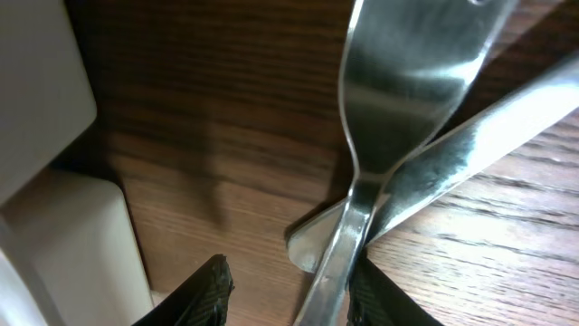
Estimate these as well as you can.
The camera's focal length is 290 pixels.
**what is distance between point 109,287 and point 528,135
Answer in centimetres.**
It comes to 14.3 centimetres.

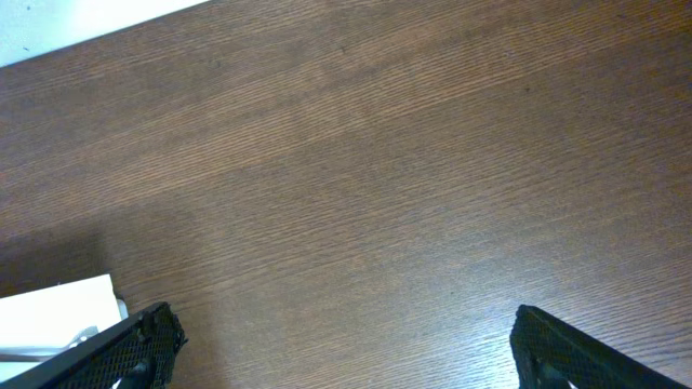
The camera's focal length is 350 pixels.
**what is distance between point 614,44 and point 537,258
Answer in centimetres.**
It comes to 19.4 centimetres.

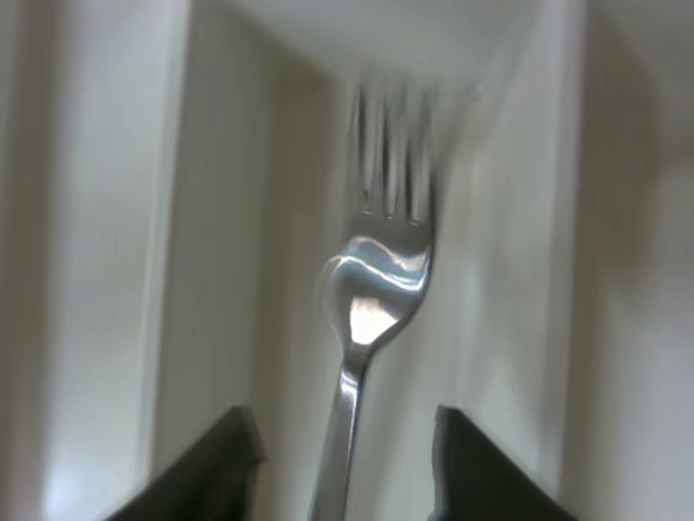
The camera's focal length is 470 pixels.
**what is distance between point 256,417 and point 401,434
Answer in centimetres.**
It comes to 5.1 centimetres.

